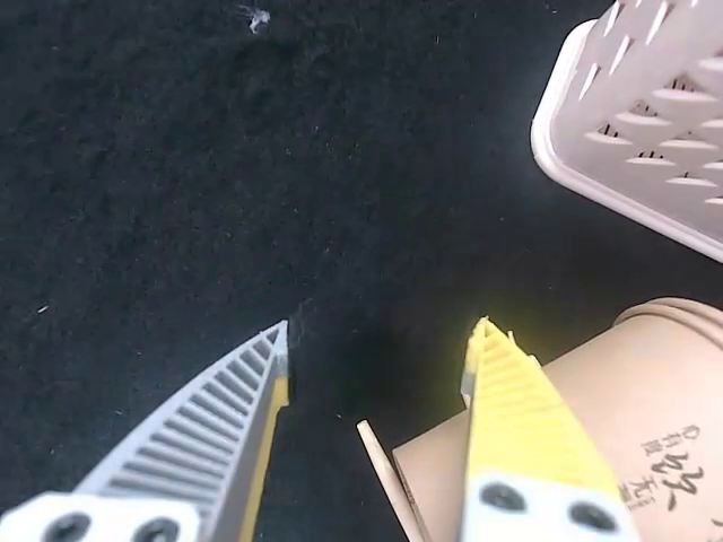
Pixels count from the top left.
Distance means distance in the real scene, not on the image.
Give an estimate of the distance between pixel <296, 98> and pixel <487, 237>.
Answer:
About 8.5 cm
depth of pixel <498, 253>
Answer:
About 18.5 cm
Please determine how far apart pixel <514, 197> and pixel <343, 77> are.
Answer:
About 7.6 cm
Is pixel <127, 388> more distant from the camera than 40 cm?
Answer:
No
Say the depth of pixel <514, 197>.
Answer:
About 18.9 cm
